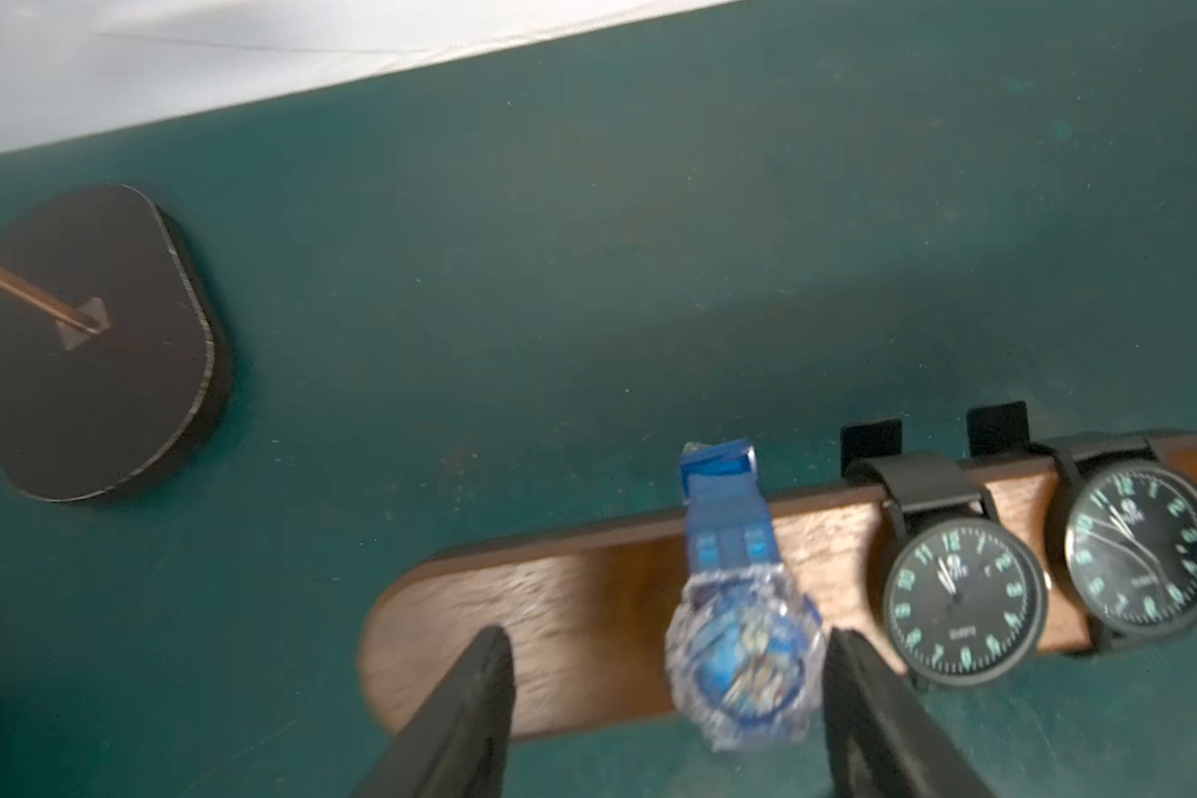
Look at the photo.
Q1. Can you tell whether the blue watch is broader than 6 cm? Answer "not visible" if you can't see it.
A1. No.

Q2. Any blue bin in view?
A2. No.

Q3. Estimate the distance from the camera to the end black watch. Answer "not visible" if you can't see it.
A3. 14.5 cm.

